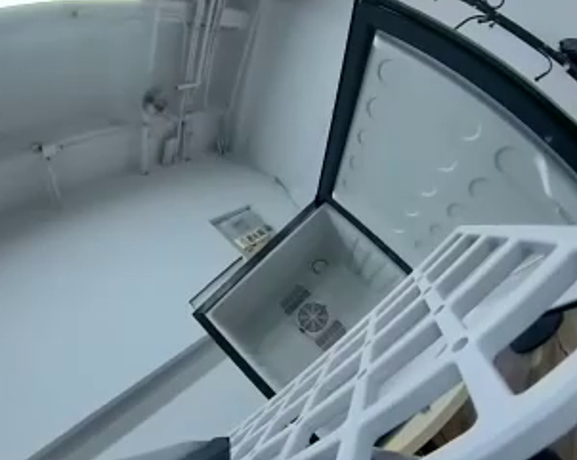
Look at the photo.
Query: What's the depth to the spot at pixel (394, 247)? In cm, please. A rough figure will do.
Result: about 55 centimetres
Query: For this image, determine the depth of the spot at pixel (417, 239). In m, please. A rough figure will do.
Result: about 0.49 metres
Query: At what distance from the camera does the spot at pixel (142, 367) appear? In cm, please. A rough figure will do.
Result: about 125 centimetres
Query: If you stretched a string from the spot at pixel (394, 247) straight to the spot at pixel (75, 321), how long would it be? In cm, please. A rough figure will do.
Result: about 161 centimetres
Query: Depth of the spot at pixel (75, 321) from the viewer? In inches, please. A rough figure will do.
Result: about 51 inches
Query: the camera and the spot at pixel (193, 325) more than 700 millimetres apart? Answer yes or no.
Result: yes
